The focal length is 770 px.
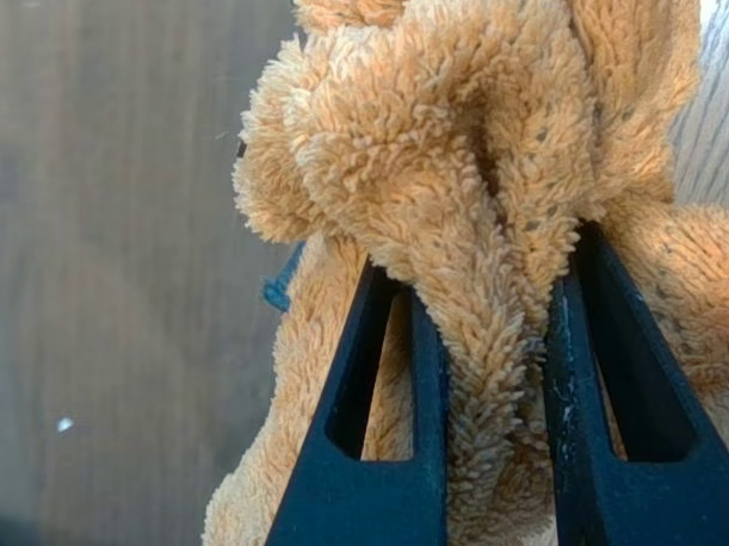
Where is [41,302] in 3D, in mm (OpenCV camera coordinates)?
(-186, 16, 451)

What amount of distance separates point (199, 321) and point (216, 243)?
0.052 meters

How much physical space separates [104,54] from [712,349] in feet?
1.116

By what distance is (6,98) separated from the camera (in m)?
0.397

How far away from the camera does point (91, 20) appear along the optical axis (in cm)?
37.3

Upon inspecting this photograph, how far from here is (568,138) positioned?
98 millimetres

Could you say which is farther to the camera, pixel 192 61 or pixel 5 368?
pixel 5 368

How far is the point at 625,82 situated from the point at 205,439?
420 mm

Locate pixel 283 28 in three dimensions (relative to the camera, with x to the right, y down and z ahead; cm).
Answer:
(-4.0, -11.8, 36.3)

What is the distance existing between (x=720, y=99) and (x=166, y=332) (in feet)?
1.056

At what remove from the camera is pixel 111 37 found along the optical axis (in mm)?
376

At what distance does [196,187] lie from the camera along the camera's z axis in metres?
0.406

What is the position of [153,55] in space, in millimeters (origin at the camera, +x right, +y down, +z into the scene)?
(-104, -108, 377)

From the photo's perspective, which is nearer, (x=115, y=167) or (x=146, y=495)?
(x=115, y=167)

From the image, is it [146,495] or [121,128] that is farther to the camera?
[146,495]

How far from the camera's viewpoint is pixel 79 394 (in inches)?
18.79

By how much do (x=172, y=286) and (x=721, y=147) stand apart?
299 mm

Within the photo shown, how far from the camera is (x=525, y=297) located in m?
0.105

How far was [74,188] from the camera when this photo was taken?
415 millimetres

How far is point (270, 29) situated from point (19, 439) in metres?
0.313

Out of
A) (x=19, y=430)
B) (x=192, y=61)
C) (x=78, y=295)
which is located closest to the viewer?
(x=192, y=61)

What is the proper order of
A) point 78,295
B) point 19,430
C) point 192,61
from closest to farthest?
point 192,61, point 78,295, point 19,430

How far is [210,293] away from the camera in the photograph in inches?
17.09
